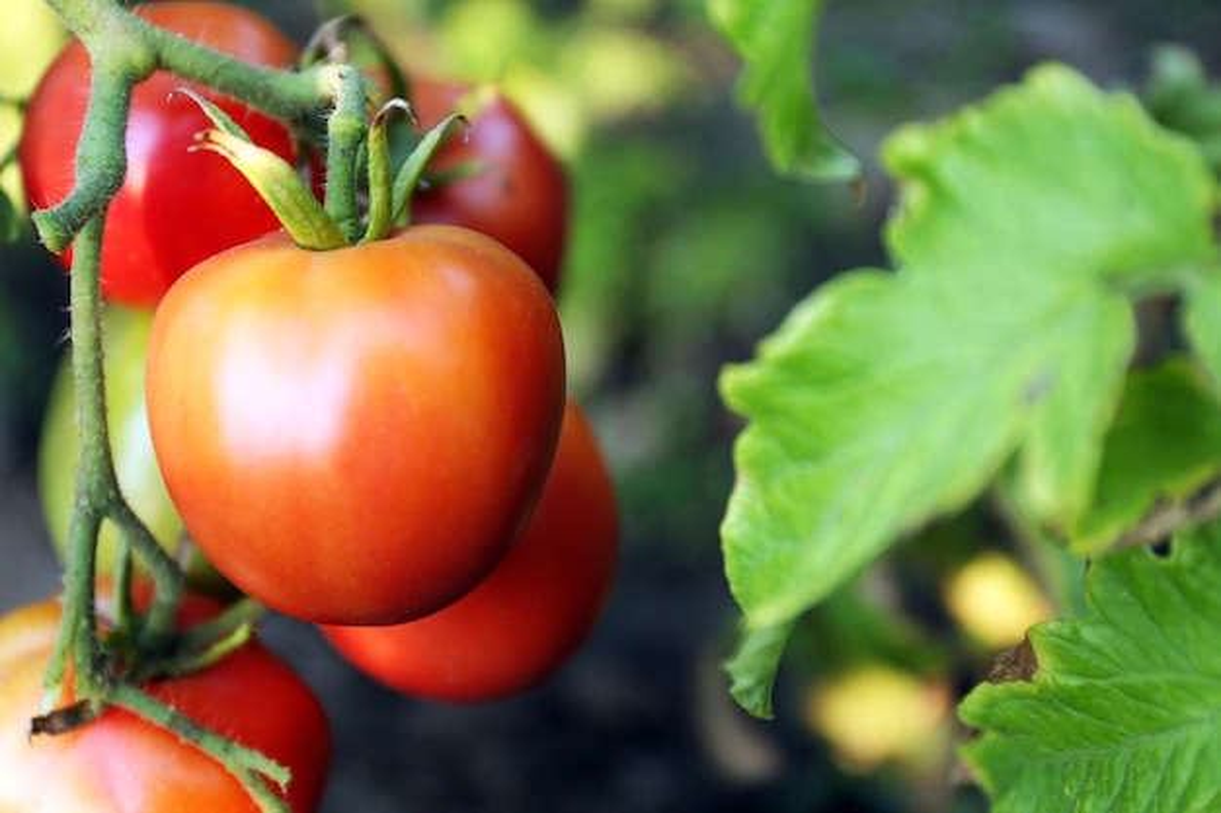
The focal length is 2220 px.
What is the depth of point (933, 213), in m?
0.290
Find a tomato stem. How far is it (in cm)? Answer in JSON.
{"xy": [346, 151], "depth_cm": 36.7}
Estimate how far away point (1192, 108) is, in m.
0.523
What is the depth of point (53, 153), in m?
0.415
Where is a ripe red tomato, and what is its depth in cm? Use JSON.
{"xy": [357, 418], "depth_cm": 34.7}
